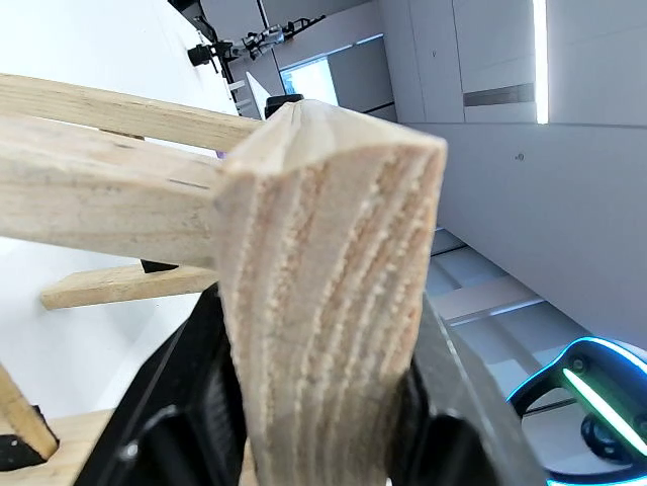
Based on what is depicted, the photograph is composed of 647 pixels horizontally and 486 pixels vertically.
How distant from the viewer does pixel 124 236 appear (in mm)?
74

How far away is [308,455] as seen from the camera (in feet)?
0.199

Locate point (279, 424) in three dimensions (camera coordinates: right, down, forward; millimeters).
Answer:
(-8, 31, 58)

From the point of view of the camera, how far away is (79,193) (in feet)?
0.212

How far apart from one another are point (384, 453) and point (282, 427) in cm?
2.0

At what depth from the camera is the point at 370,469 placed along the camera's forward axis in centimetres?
6.1

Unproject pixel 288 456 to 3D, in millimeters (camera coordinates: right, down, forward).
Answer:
(-7, 39, 60)

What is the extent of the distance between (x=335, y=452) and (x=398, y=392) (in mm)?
19

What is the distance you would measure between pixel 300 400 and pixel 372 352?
0.017 meters

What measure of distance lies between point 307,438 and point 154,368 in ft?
0.105

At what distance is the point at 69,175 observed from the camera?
63mm

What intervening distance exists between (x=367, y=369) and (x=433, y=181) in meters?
0.037

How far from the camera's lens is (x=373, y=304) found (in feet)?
0.192

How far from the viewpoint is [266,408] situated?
0.192 ft

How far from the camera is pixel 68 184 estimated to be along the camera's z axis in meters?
0.063

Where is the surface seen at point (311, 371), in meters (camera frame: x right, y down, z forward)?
(-0.002, 0.022, 0.060)

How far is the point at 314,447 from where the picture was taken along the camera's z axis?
0.060 m
